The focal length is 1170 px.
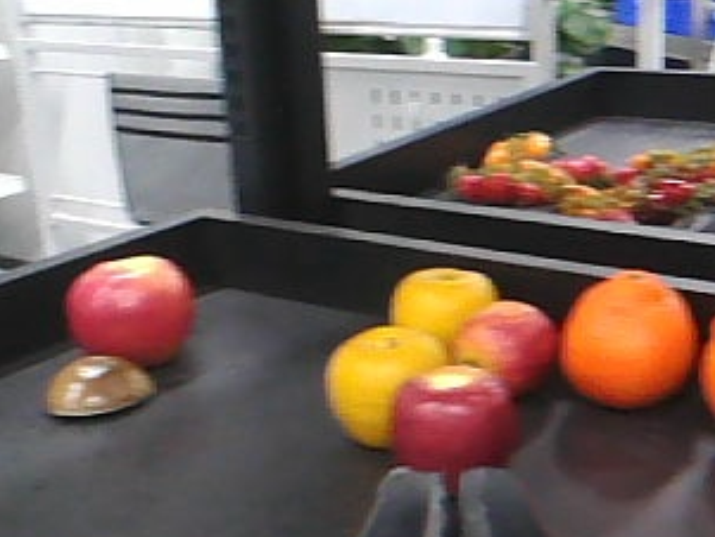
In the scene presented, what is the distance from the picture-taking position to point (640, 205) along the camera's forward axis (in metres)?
1.22

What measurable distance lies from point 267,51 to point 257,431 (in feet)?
1.32

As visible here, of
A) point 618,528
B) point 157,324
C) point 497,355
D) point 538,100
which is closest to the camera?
point 618,528

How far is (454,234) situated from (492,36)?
27.45 inches

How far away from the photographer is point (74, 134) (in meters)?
2.45

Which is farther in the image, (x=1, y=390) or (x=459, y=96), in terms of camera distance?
(x=459, y=96)

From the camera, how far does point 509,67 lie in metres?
1.69

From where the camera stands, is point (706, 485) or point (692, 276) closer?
point (706, 485)

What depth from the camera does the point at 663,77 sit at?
1.65 metres

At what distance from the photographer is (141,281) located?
917 mm

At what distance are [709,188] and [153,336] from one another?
638 mm

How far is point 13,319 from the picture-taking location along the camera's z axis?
38.31 inches

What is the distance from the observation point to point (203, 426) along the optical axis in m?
0.83

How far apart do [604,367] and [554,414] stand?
0.179 feet

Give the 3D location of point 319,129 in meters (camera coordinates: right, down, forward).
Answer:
(-0.036, -0.132, 1.121)

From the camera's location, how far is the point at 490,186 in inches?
51.86

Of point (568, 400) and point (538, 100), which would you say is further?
point (538, 100)

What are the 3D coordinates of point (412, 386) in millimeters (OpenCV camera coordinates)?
(33, 72, 715)

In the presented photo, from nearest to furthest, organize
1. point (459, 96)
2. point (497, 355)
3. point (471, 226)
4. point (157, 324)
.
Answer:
point (497, 355) < point (157, 324) < point (471, 226) < point (459, 96)

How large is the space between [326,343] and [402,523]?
86.8 centimetres

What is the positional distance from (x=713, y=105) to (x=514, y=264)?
0.81 metres

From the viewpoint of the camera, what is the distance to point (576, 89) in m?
1.66

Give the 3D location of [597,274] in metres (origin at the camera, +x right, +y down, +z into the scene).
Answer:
(0.180, 0.005, 0.874)
